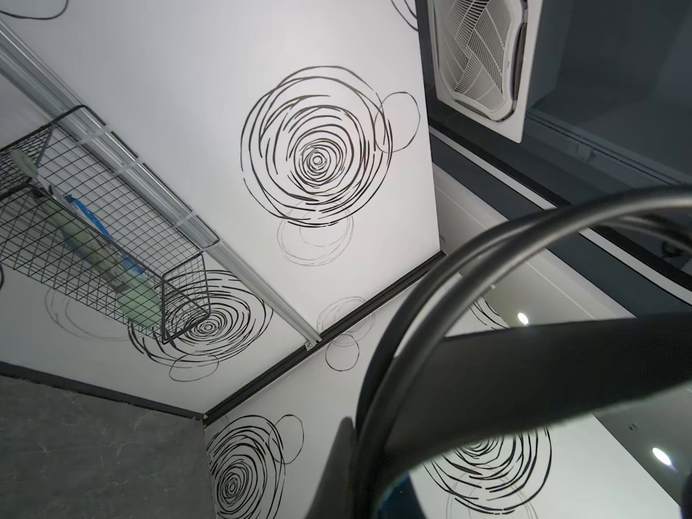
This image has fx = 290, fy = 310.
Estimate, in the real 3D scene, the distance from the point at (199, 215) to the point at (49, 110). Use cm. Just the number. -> 22.4
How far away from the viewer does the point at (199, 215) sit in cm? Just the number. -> 56.9
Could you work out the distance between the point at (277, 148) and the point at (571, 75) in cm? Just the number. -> 218.9
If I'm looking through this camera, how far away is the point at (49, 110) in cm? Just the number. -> 38.6
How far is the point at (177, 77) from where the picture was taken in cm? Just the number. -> 44.1
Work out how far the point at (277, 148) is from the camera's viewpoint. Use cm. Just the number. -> 55.7
